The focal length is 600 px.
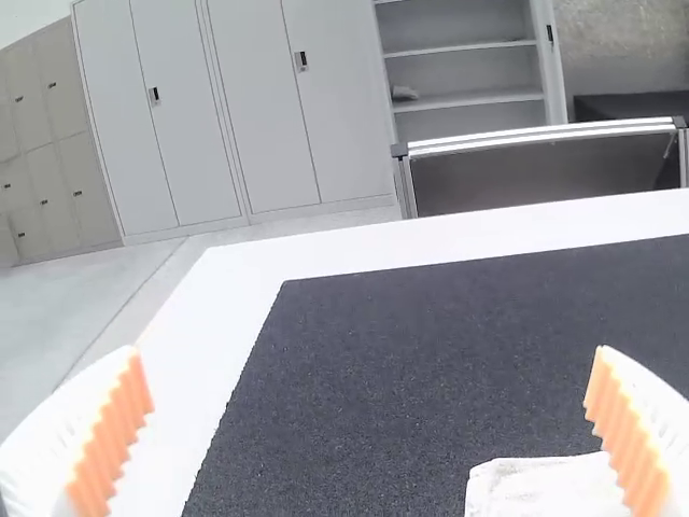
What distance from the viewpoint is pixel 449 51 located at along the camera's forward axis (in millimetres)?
3490

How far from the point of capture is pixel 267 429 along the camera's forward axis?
22.08 inches

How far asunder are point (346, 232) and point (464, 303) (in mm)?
386

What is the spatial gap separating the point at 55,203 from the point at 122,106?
95.5 centimetres

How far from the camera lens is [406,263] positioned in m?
0.902

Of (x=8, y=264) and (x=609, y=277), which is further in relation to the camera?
(x=8, y=264)

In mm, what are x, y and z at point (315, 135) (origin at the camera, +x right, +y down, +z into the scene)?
(-360, -807, 3507)

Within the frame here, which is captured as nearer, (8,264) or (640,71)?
(640,71)

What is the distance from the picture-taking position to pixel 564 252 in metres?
0.834

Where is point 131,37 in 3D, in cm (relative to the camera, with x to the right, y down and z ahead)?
(-158.2, -150.2, 327.0)

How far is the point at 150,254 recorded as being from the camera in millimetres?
3775

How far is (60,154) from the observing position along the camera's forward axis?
3.616m

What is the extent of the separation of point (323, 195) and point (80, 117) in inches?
71.89

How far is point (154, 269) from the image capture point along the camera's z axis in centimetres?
351.5

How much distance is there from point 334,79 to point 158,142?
1.227 m

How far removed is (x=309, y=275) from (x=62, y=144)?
11.559 ft

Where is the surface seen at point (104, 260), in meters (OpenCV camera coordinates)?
(-1.948, -0.062, 3.874)

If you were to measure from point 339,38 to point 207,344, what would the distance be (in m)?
2.888

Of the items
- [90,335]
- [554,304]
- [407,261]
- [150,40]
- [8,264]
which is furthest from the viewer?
[8,264]

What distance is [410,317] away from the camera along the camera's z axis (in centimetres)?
72.9

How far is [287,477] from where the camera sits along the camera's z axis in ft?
1.609

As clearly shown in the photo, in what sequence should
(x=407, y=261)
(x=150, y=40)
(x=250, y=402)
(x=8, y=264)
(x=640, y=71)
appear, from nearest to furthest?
(x=250, y=402)
(x=407, y=261)
(x=150, y=40)
(x=640, y=71)
(x=8, y=264)

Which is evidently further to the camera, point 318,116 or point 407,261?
point 318,116
